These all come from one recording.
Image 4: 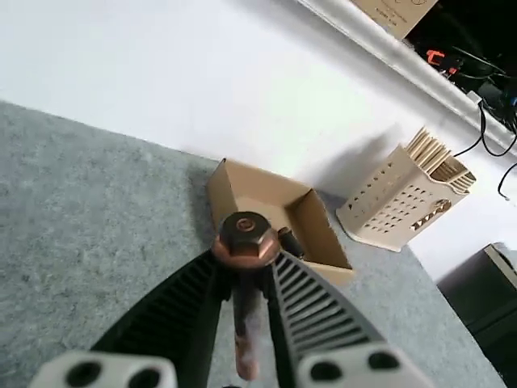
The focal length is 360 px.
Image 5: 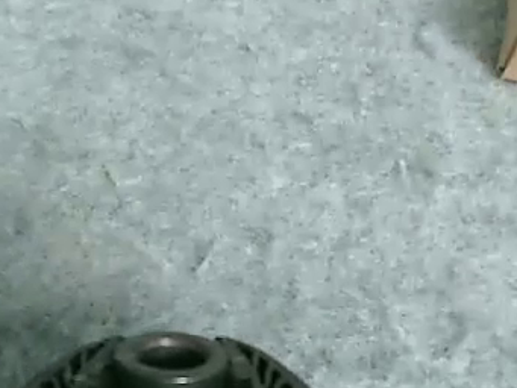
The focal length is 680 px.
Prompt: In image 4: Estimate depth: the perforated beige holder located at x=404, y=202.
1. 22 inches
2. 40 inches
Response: 1

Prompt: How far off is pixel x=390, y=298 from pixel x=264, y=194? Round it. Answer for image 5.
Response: 2 inches.

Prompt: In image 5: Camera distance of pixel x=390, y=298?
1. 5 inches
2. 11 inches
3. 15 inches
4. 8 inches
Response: 4

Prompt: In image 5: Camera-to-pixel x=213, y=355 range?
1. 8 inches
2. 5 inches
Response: 2

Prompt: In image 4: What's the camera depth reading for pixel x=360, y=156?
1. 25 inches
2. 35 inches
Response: 1

